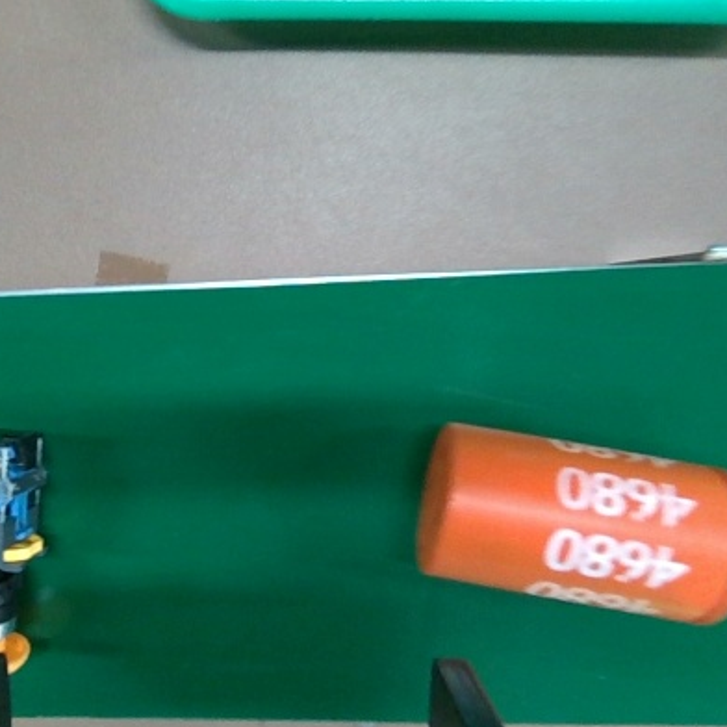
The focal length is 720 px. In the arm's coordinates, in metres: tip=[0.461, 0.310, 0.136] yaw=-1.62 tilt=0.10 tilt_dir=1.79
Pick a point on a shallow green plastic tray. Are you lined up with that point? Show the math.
Shallow green plastic tray: pixel (687, 0)
Going straight down, the gripper lands at: (260, 566)
Gap right in the picture ≈ 0.141 m
Gap up in the picture ≈ 0.183 m
Picture right, in the arm's axes = (cos(yaw), sin(yaw)) = (cos(-1.62), sin(-1.62)) = (-0.049, -0.999)
Picture up, in the arm's axes = (-sin(yaw), cos(yaw)) = (0.999, -0.049)
Move = gap right × picture right + gap up × picture up = 0.141 × (-0.049, -0.999) + 0.183 × (0.999, -0.049) = (0.176, -0.150) m
New position = tip + move = (0.461, 0.310) + (0.176, -0.150) = (0.637, 0.160) m
Length of the move = √(0.176² + (-0.150)²) = 0.231 m
Lined up (within 0.02 m)? 0.231 ≥ 0.02, so no
